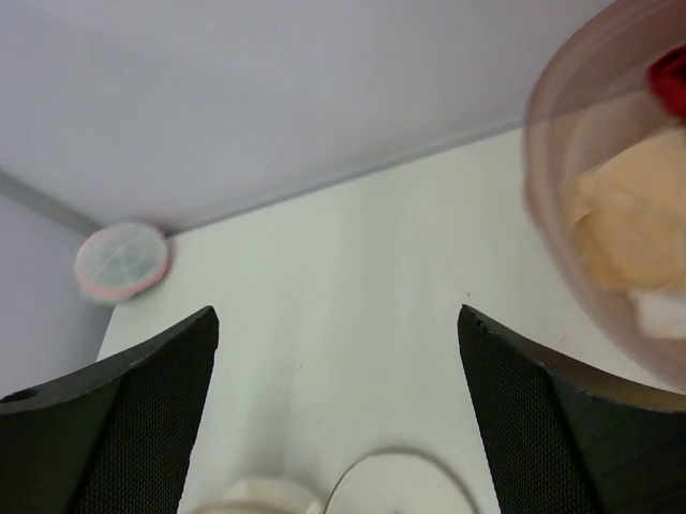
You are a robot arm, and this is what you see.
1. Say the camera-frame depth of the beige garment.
35.9 centimetres.
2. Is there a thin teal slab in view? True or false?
False.
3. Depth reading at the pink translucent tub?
40.7 centimetres.
